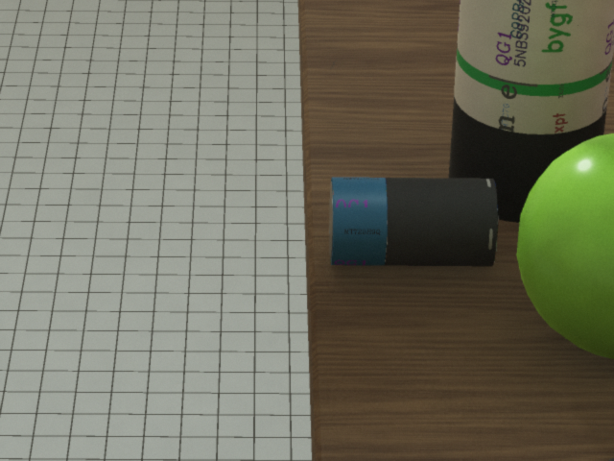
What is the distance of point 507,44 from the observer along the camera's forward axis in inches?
30.51

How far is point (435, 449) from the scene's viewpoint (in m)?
0.691

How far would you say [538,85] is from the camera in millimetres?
780

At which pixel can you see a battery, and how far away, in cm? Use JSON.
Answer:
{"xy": [413, 221], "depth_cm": 76.4}

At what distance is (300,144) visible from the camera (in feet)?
8.788

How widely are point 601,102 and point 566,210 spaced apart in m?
0.110

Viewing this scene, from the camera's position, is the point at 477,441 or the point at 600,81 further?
the point at 600,81

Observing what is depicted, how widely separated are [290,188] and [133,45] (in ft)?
1.441

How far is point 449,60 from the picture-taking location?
3.046 ft

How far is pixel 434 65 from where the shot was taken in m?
0.924

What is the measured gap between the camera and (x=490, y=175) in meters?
0.807

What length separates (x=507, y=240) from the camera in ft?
2.631

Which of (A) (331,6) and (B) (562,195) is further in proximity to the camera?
(A) (331,6)

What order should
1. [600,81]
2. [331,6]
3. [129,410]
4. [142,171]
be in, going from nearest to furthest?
[600,81], [331,6], [129,410], [142,171]

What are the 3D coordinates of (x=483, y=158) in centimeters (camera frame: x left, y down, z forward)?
(-6.8, -2.8, 80.5)

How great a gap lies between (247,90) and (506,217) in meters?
2.000

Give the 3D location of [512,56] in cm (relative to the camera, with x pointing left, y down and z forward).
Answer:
(-7.7, -6.5, 77.6)

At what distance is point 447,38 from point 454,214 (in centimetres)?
19.9
